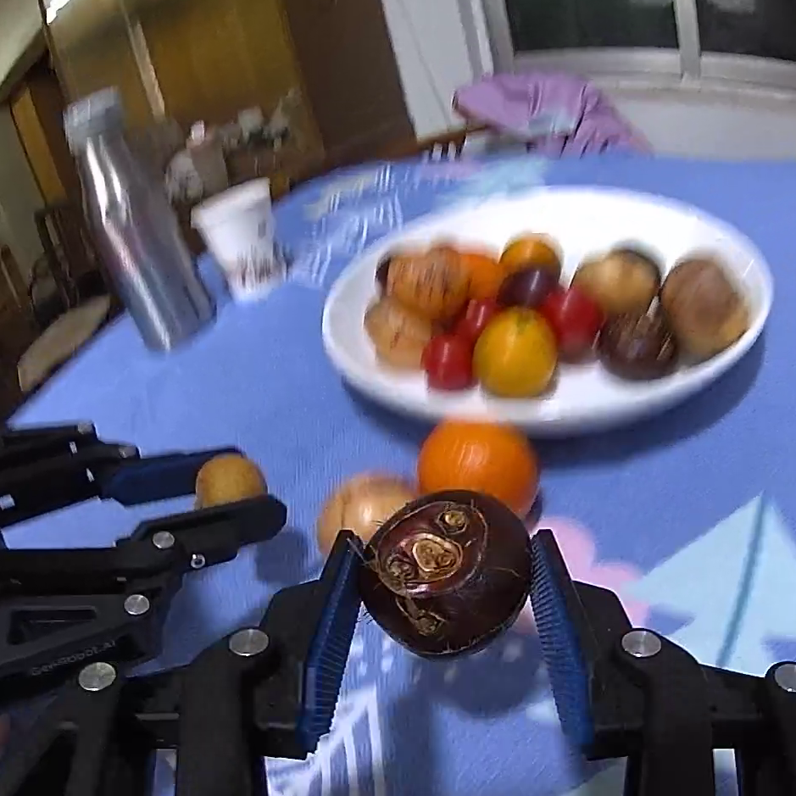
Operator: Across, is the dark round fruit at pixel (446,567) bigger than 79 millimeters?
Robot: No.
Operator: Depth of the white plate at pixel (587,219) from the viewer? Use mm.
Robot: 358
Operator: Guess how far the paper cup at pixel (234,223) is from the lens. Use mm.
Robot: 377
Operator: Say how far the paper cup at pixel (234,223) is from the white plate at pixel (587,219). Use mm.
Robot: 276
